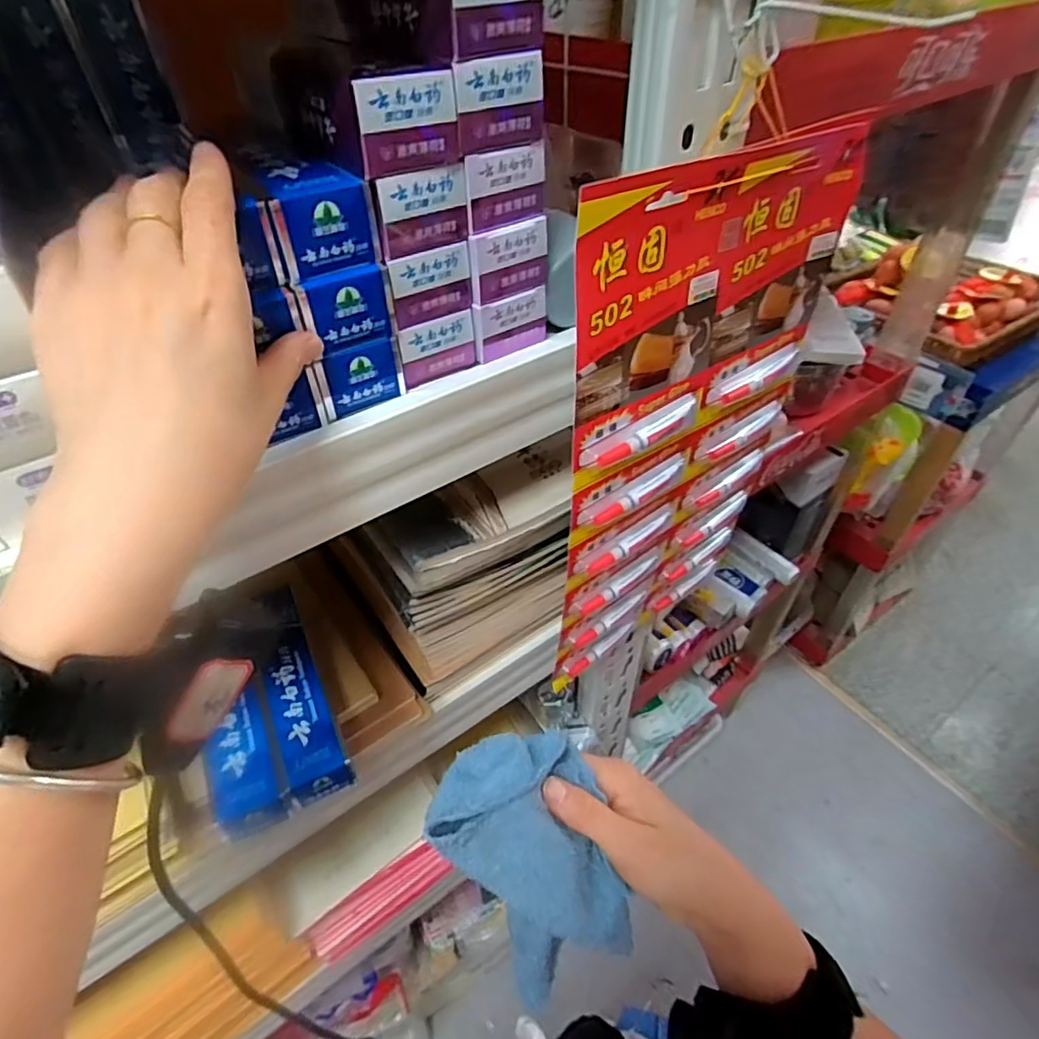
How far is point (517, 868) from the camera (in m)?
0.293
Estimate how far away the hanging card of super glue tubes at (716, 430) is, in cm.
45.3
